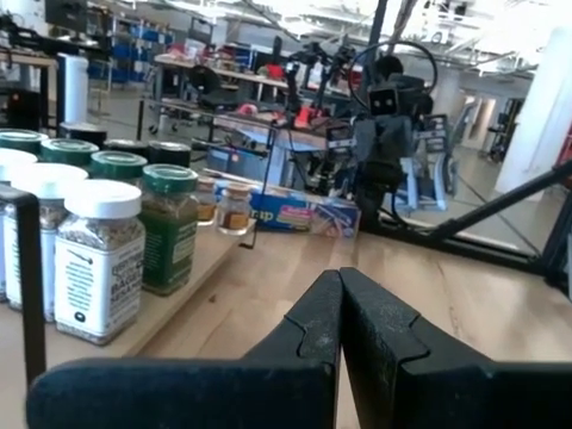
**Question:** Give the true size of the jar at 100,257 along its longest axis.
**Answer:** My estimate is 9.9 cm.

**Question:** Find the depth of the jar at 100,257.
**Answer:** Its depth is about 21.6 cm.

